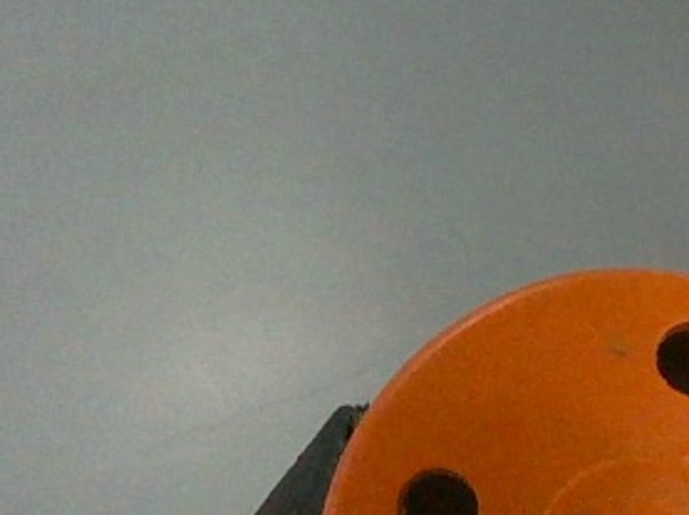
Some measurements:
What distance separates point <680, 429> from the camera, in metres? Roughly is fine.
0.07 metres.
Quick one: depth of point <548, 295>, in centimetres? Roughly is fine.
7 centimetres.
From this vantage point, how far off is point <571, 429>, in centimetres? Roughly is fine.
7 centimetres.
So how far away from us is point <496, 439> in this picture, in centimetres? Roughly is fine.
7 centimetres.
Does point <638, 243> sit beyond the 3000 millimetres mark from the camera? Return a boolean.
False
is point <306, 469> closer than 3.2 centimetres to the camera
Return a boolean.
False
